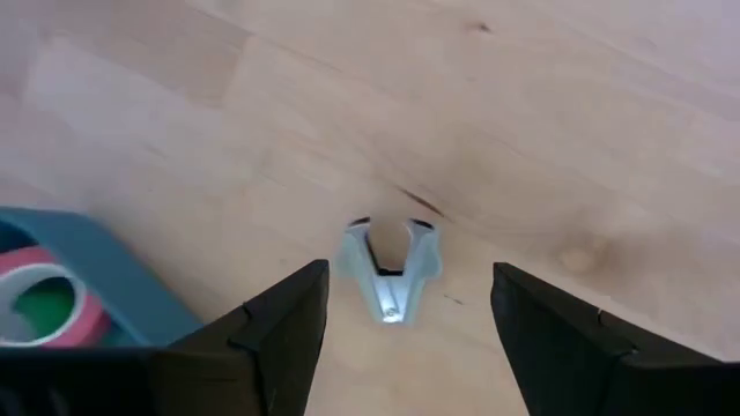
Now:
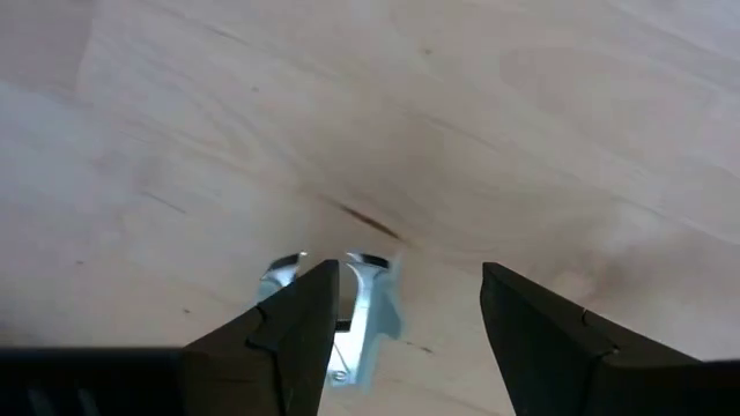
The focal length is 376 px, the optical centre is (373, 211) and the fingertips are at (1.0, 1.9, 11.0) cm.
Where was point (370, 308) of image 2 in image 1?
[418, 259]
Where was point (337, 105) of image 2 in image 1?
[404, 118]
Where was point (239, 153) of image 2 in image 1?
[332, 149]
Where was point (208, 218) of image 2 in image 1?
[305, 192]
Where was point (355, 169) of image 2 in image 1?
[413, 162]
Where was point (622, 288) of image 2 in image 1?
[619, 265]
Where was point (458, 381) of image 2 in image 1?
[485, 331]
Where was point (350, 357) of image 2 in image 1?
[400, 298]
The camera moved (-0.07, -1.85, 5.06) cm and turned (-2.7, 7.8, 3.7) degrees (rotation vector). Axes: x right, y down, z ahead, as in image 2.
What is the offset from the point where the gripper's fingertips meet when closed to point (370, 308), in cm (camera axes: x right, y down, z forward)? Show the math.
Match in image 1: (418, 259)
Lens distortion: small
Without the rotation = (418, 259) rotated by (2.7, -7.8, -3.7) degrees = (369, 239)
Disparity in y = 239 − 308 = -69 px
Pixels from centre = 239 − 211 = 28 px
Depth = (focal length × move down − pixels from centre × move ahead) ÷ disparity = (376 × (-1.85) − 28 × 5.06) ÷ (-69) = (-695.6 − 141.68) ÷ (-69) = -837.28 ÷ (-69) = 12.1 cm
Right of the camera = (x − centre x) × depth ÷ focal length = (370 − 373) × 12.1 ÷ 376 = -0.1 cm
Down from the camera = (y − centre y) × depth ÷ focal length = (308 − 211) × 12.1 ÷ 376 = 3.1 cm
Offset = (right, down, depth) − fingertips = (-0.1, 3.1, 12.1) − (1.0, 1.9, 11.0) = (-1.1, 1.2, 1.1) cm
Between the fingers? maybe
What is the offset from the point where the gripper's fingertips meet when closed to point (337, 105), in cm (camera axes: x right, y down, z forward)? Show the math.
Match in image 1: (404, 118)
Lens distortion: small
Without the rotation = (404, 118) rotated by (2.7, -7.8, -3.7) degrees = (346, 99)
Disparity in x = 346 − 337 = 9 px, too small to triangulate
Depth by eye ≈ 13.5 cm
Right of the camera = (x − centre x) × depth ÷ focal length = (337 − 373) × 13.5 ÷ 376 = -1.3 cm
Down from the camera = (y − centre y) × depth ÷ focal length = (105 − 211) × 13.5 ÷ 376 = -3.8 cm
Offset = (right, down, depth) − fingertips = (-1.3, -3.8, 13.5) − (1.0, 1.9, 11.0) = (-2.3, -5.7, 2.5) cm
Between the fingers? no
